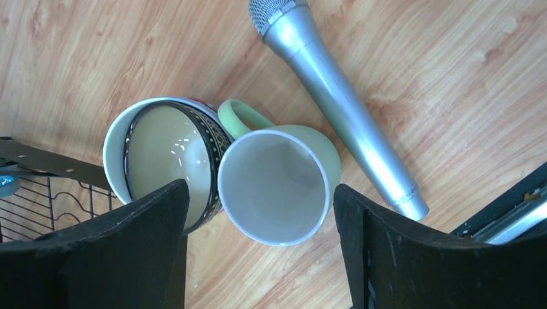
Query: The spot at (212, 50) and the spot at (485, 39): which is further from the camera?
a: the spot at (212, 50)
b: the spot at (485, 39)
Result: a
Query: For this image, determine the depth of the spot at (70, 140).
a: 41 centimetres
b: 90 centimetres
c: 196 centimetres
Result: a
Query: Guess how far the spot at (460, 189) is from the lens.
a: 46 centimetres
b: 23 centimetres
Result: b
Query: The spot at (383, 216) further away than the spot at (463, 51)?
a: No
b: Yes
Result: a
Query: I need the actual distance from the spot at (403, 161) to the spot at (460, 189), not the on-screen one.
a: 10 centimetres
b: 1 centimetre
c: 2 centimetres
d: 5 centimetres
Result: d
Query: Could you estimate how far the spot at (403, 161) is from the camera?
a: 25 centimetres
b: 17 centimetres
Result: a
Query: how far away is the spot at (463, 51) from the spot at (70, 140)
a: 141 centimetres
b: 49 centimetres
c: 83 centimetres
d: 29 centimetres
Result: b
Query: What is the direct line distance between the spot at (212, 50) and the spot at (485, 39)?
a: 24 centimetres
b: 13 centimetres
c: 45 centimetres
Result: a
